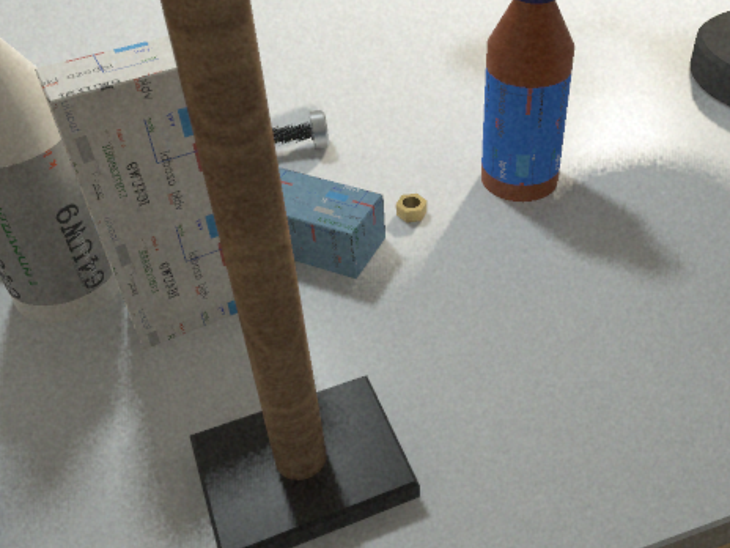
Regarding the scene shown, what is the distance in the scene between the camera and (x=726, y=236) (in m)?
0.521

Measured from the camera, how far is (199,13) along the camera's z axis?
0.227 m

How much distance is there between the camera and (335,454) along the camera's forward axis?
403 mm

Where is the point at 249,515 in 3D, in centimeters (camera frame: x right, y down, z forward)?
(-5.4, 11.4, 38.2)

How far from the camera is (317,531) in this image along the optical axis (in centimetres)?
38.1

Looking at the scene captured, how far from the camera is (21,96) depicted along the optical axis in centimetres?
41.8

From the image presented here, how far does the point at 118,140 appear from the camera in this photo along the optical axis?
39.3 cm

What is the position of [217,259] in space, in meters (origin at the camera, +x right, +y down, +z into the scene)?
(-0.084, -0.009, 0.466)

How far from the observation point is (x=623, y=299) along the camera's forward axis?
0.486 m

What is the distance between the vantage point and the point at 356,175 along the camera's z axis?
59.7 cm

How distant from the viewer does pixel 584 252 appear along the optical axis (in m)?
0.519

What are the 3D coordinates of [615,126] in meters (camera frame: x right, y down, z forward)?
(0.205, -0.120, 0.625)
